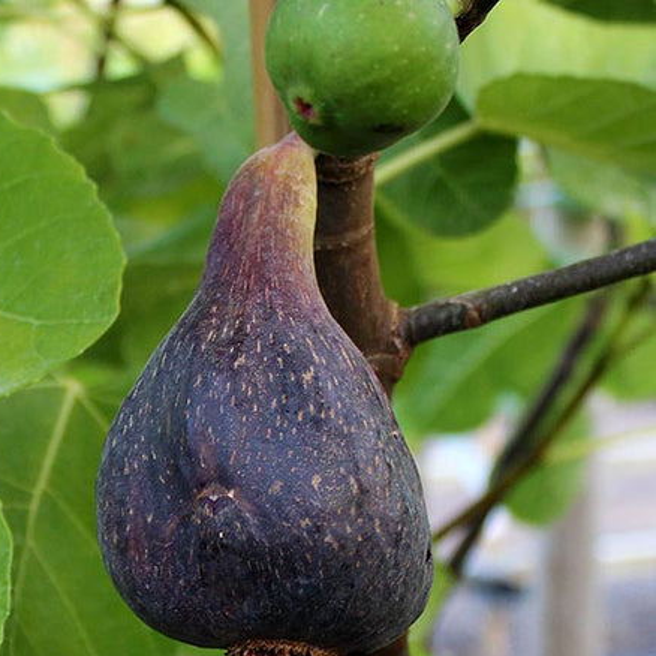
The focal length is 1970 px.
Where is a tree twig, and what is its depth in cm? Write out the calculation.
Location: (544, 438)
Edges: (448, 563), (649, 288)
Span in the image = sqrt((649 - 448)**2 + (563 - 288)**2) = 341 px
Actual span ~ 8.5 cm
Depth = focal length * actual span / span in the image = 1970 * 8.5 / 341 = 49.1 cm
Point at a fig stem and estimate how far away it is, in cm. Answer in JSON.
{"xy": [378, 336], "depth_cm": 29.8}
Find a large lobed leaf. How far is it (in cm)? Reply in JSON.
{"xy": [59, 580], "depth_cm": 34.5}
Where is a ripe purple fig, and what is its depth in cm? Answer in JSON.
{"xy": [264, 457], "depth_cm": 25.7}
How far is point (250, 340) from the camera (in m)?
0.265
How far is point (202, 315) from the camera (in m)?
0.270
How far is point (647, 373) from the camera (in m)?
0.622
